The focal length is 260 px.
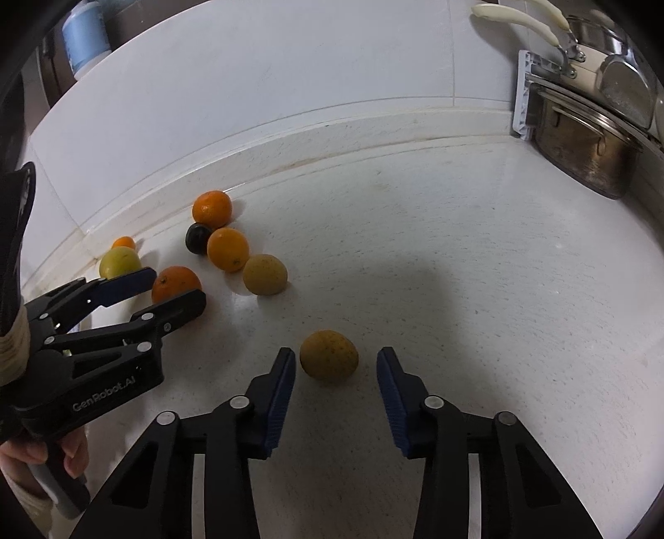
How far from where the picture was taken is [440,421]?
0.212 ft

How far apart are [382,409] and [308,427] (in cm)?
3.7

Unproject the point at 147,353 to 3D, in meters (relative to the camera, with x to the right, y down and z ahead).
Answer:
(-0.077, 0.028, 0.082)

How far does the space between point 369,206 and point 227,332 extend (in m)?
0.15

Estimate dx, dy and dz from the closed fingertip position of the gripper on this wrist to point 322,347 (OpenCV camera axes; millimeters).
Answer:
(-7, -8, -14)

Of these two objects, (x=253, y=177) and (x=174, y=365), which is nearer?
(x=174, y=365)

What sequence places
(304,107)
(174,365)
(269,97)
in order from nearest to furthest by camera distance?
(174,365)
(269,97)
(304,107)

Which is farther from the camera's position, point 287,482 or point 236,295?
point 236,295

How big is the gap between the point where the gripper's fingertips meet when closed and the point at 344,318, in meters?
0.03

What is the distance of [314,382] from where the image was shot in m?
0.13

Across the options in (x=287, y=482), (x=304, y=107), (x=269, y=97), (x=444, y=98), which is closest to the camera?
(x=287, y=482)

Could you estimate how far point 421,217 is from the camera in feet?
0.64

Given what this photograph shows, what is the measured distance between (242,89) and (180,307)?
0.791 feet

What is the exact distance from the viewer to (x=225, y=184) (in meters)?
0.27

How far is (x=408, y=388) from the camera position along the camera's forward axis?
82 mm

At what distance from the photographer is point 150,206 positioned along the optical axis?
0.828ft

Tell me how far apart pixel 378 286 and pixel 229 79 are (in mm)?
267

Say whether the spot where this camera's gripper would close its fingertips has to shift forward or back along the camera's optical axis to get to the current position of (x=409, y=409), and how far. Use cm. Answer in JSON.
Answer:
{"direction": "back", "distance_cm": 5.6}

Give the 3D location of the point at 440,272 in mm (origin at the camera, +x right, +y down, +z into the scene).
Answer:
(69, -9, 158)

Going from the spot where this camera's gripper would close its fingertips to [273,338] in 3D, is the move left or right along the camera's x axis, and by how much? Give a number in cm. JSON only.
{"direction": "left", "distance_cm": 3.8}

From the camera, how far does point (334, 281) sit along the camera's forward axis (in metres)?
0.17

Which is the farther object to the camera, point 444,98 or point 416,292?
point 444,98

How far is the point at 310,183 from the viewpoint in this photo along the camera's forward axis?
0.25m

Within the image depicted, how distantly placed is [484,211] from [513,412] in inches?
6.51

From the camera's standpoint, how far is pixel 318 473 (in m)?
0.10

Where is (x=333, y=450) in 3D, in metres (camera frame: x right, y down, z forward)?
(-0.001, 0.078, 0.103)
